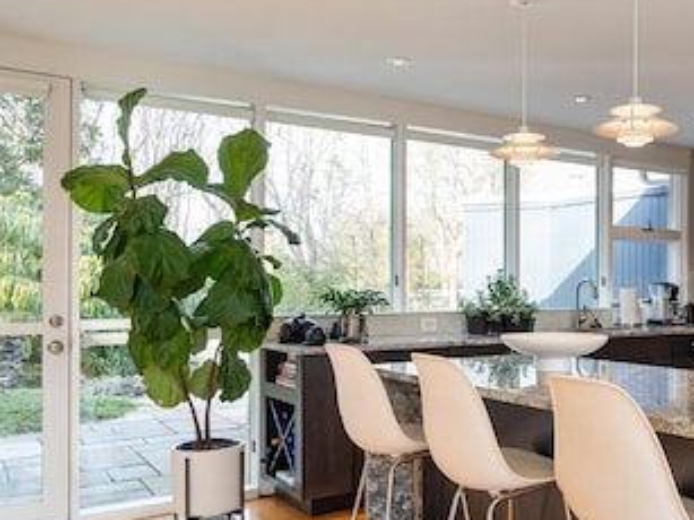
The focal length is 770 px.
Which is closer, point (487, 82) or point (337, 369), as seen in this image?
point (337, 369)

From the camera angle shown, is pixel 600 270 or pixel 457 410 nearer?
pixel 457 410

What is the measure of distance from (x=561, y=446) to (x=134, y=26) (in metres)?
3.08

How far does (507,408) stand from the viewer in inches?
112

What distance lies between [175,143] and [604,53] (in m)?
2.48

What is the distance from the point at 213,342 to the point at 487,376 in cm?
233

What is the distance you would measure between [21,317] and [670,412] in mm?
3408

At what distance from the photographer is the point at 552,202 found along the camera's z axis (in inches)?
238

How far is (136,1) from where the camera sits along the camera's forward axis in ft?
12.0

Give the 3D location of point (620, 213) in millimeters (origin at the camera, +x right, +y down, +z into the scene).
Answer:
(2327, -400, 6326)

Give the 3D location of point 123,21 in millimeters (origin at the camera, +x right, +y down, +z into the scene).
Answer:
(-1013, -1110, 3961)

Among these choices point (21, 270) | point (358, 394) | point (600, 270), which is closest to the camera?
point (358, 394)

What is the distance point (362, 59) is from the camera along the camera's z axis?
4.35m

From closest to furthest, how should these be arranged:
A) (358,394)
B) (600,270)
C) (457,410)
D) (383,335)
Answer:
(457,410) → (358,394) → (383,335) → (600,270)

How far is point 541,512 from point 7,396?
286 centimetres

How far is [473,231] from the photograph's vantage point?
5.67 meters

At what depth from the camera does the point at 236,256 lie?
3847 millimetres

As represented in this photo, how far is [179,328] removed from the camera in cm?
384

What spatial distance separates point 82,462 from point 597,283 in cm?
394

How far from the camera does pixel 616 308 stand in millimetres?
6136

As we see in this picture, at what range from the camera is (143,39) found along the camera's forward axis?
167 inches

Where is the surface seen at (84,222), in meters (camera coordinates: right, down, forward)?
(-1.35, -0.19, 4.45)
